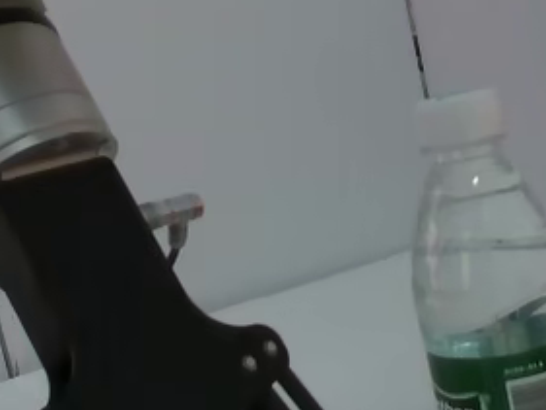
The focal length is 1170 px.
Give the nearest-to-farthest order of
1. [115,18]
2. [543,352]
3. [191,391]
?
[191,391] → [543,352] → [115,18]

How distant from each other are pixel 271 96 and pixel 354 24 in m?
0.096

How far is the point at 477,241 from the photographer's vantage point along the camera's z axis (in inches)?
17.25

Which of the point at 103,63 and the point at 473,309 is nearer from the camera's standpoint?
the point at 473,309

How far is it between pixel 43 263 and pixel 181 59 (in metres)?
0.612

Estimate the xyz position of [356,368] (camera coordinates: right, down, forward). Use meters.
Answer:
(0.052, 0.102, 0.729)

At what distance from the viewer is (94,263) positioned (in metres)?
0.337

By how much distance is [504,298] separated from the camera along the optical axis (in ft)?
1.428

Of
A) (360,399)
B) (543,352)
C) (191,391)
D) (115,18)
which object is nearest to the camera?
(191,391)

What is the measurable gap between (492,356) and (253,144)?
54.7 cm

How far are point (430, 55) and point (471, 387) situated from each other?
60.2cm

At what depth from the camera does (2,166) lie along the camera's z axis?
13.42 inches

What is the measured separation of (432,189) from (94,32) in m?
0.505

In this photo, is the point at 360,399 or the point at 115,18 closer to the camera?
the point at 360,399

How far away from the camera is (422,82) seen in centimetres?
102.0

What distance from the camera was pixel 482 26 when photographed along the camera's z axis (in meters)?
0.935

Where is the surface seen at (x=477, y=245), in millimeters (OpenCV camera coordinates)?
(76, 15, 438)

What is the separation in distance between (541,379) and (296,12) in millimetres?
579

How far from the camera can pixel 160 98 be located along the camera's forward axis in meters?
0.926

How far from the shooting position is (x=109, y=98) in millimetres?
911

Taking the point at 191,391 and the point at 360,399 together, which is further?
the point at 360,399

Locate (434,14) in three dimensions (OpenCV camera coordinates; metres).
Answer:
(0.135, -0.159, 0.986)

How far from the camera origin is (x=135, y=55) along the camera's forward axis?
91.5 centimetres
